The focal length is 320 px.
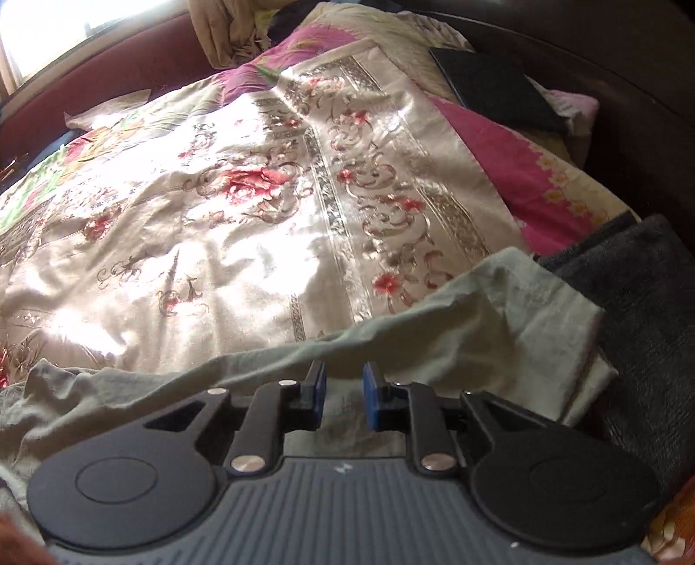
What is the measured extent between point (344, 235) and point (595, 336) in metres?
0.237

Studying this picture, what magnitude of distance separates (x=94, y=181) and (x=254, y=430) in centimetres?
68.9

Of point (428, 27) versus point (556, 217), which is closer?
point (556, 217)

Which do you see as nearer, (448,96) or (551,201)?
(551,201)

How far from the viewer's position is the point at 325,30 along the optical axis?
1.615 feet

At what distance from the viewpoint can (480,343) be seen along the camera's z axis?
206 mm

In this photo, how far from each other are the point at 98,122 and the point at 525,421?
186.3cm

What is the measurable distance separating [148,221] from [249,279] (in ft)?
0.696

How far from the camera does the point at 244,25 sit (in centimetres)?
129.1

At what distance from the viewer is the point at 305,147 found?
0.417 m

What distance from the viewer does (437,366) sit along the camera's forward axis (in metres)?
0.201

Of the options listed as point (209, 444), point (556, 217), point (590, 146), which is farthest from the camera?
point (590, 146)

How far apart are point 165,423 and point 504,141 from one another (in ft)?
1.228

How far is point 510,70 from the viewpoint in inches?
15.46

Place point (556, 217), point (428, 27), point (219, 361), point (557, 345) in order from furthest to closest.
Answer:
point (428, 27)
point (556, 217)
point (219, 361)
point (557, 345)

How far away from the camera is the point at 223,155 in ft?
1.418

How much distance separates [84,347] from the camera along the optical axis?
27.1 centimetres

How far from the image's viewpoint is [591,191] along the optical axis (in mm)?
250

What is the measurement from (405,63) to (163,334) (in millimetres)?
484

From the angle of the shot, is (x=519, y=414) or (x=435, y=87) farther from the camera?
(x=435, y=87)

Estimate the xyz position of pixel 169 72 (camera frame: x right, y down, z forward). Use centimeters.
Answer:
(-101.1, -127.2, 134.0)

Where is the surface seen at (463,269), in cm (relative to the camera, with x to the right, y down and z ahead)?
(10.1, -2.0, 26.3)

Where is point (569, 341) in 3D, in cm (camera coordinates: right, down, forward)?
(13.9, 3.0, 16.4)
